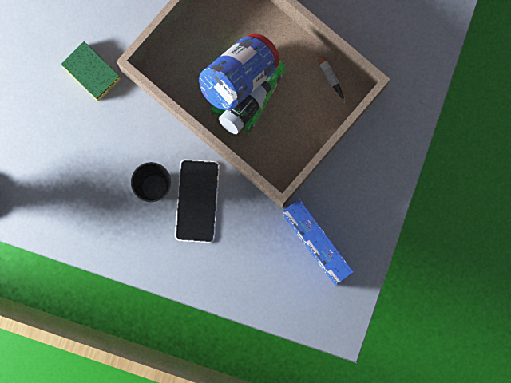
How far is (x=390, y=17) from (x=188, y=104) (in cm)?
42.0

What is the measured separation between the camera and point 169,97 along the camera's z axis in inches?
115.81

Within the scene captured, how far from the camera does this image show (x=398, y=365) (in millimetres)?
3698

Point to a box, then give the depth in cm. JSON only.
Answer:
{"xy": [317, 242], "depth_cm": 294.5}

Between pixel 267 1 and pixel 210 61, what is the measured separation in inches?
6.16

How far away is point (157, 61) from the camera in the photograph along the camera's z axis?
3065 mm

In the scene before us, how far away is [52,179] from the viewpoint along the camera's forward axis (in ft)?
10.007

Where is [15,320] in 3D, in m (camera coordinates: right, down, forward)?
(-0.422, 0.227, 2.845)

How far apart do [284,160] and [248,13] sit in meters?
0.289

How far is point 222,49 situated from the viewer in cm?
306.7

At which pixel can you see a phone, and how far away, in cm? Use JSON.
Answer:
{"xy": [197, 201], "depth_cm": 303.8}

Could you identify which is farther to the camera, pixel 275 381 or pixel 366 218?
pixel 275 381

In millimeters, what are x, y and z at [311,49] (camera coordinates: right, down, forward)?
(107, -270, 3067)

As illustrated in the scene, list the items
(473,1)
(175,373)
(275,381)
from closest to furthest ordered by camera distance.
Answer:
(175,373) < (473,1) < (275,381)

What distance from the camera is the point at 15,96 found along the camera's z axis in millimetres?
3063

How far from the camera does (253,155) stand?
3050 millimetres

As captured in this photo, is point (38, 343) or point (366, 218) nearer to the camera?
point (366, 218)

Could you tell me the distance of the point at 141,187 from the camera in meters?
3.035

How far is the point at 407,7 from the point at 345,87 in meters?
0.195
